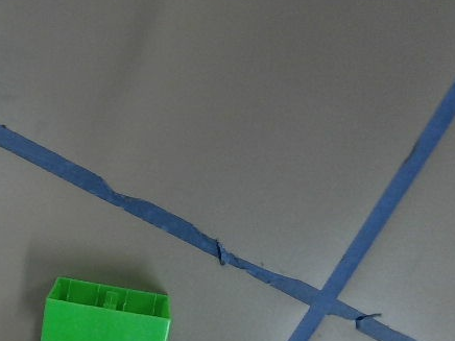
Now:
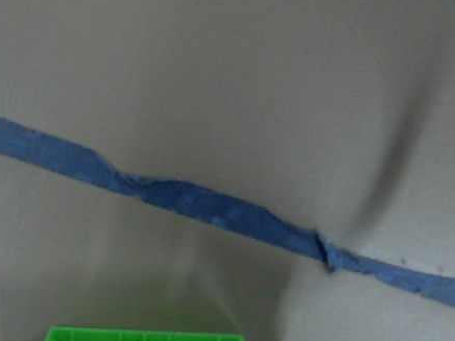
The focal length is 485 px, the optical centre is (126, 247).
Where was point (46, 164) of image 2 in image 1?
[73, 181]
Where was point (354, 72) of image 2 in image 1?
[244, 159]
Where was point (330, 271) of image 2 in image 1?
[222, 264]
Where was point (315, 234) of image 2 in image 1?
[217, 242]
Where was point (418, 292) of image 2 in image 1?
[269, 283]
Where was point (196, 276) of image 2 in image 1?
[148, 258]
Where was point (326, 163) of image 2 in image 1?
[225, 204]
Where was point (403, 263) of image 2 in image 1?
[262, 265]
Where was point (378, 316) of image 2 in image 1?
[246, 294]
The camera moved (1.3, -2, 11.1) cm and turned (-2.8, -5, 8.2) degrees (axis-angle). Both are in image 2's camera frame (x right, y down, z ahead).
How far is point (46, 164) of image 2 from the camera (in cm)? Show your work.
In image 1: (73, 181)
Lens distortion: small
Without the rotation = (73, 181) rotated by (2.8, 5, -8.2) degrees = (105, 163)
Shift in x = 105 - 46 = 59 px
Pixels from centre = 105 - 126 = -21 px
Depth = (focal length × move right - pixels from centre × move ahead) / shift = (485 × 1.3 - (-21) × 11.1) / 59 = (630.5 - (-233.1)) / 59 = 863.6 / 59 = 14.6 cm
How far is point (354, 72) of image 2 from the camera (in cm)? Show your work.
In image 1: (244, 159)
Lens distortion: small
Without the rotation = (244, 159) rotated by (2.8, 5, -8.2) degrees = (275, 112)
Shift in x = 275 - 354 = -79 px
Pixels from centre = 275 - 126 = 149 px
Depth = (focal length × move right - pixels from centre × move ahead) / shift = (485 × 1.3 - 149 × 11.1) / (-79) = (630.5 - 1653.9) / (-79) = -1023.4 / (-79) = 13.0 cm
